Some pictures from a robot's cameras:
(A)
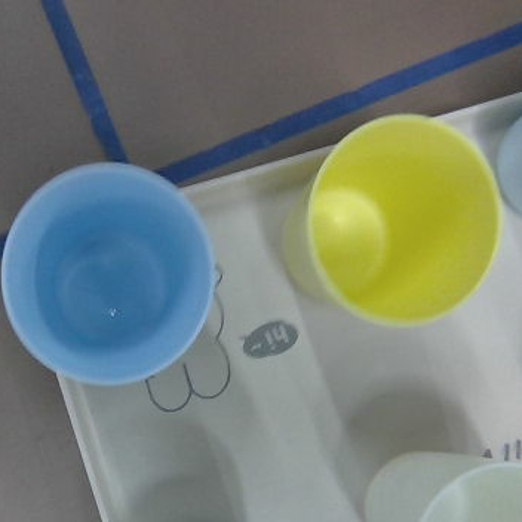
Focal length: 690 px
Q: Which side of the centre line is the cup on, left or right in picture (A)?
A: Left.
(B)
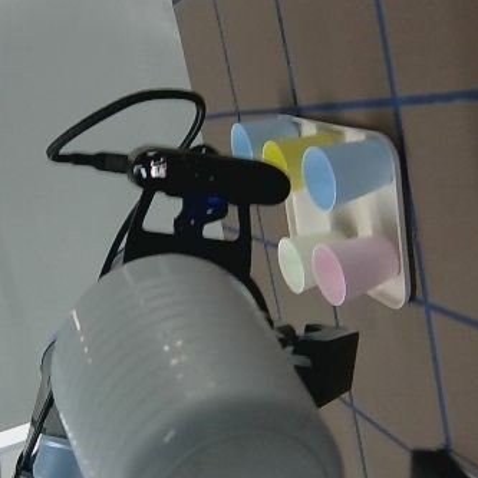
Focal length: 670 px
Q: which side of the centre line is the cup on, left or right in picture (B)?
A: Right.
